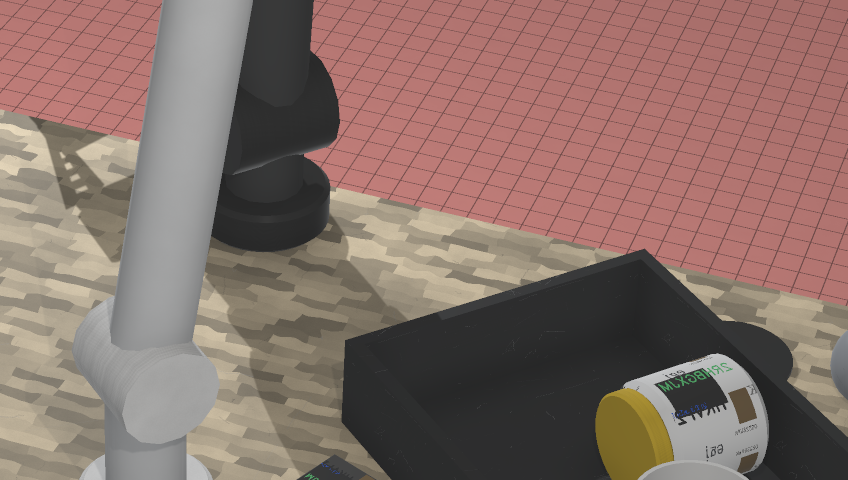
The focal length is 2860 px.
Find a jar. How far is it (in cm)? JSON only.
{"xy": [684, 419], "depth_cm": 198.8}
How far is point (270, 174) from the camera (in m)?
2.250
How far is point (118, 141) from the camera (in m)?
2.391
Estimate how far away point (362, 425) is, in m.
2.067
